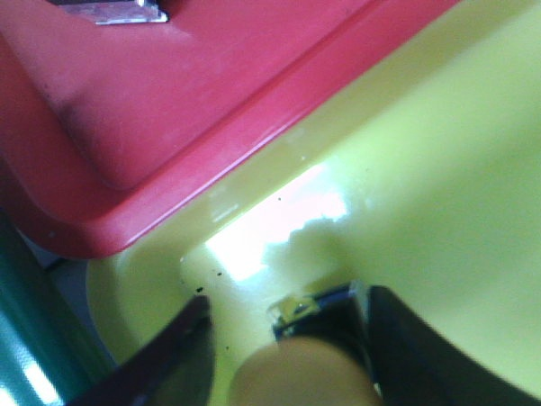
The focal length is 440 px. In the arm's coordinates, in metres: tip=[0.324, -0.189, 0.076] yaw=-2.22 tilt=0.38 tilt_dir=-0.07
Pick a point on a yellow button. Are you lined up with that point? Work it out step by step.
Yellow button: pixel (307, 387)
Spot straight below the gripper: (296, 327)
Error right in the picture ~ 0.006 m
Error up in the picture ~ -0.008 m
Picture right, in the arm's axes = (cos(yaw), sin(yaw)) = (cos(-2.22), sin(-2.22)) = (-0.605, -0.797)
Picture up, in the arm's axes = (-sin(yaw), cos(yaw)) = (0.797, -0.605)
Move = error right * picture right + error up * picture up = 0.006 * (-0.605, -0.797) + (-0.008) * (0.797, -0.605) = (-0.010, 0.000) m
New position = tip + move = (0.324, -0.189) + (-0.010, 0.000) = (0.314, -0.189) m
Length of the move = sqrt((-0.010)**2 + 0.000**2) = 0.010 m
Lined up (within 0.02 m)? 0.010 < 0.02, so yes
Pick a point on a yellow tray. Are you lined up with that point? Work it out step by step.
Yellow tray: pixel (449, 162)
Spot straight below the gripper: (296, 327)
Error right in the picture ~ 0.046 m
Error up in the picture ~ 0.045 m
Picture right, in the arm's axes = (cos(yaw), sin(yaw)) = (cos(-2.22), sin(-2.22)) = (-0.605, -0.797)
Picture up, in the arm's axes = (-sin(yaw), cos(yaw)) = (0.797, -0.605)
Move = error right * picture right + error up * picture up = 0.046 * (-0.605, -0.797) + 0.045 * (0.797, -0.605) = (0.008, -0.064) m
New position = tip + move = (0.324, -0.189) + (0.008, -0.064) = (0.332, -0.253) m
Length of the move = sqrt(0.008**2 + (-0.064)**2) = 0.064 m
Lined up (within 0.02 m)? 0.064 >= 0.02, so no
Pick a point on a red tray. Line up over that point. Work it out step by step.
Red tray: pixel (198, 90)
Spot straight below the gripper: (296, 327)
Error right in the picture ~ -0.051 m
Error up in the picture ~ 0.077 m
Picture right, in the arm's axes = (cos(yaw), sin(yaw)) = (cos(-2.22), sin(-2.22)) = (-0.605, -0.797)
Picture up, in the arm's axes = (-sin(yaw), cos(yaw)) = (0.797, -0.605)
Move = error right * picture right + error up * picture up = -0.051 * (-0.605, -0.797) + 0.077 * (0.797, -0.605) = (0.092, -0.006) m
New position = tip + move = (0.324, -0.189) + (0.092, -0.006) = (0.416, -0.195) m
Length of the move = sqrt(0.092**2 + (-0.006)**2) = 0.092 m
Lined up to begin with (within 0.02 m)? 0.092 >= 0.02, so no
